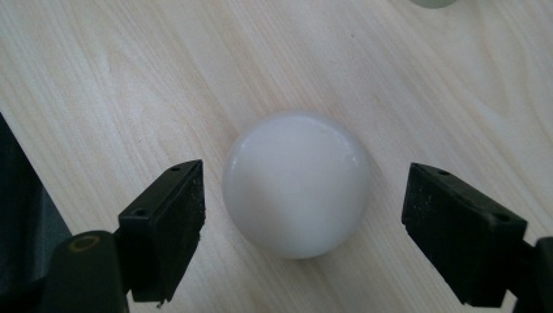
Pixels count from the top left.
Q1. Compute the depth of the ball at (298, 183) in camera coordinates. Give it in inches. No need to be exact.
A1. 5

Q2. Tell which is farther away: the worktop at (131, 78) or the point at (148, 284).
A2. worktop at (131, 78)

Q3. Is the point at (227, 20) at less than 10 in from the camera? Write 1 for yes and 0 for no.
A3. 1

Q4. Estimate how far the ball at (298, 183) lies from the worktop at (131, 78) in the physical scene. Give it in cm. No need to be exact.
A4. 11

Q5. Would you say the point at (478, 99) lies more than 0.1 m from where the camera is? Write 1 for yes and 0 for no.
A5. 1

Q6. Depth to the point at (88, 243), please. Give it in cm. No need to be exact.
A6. 6

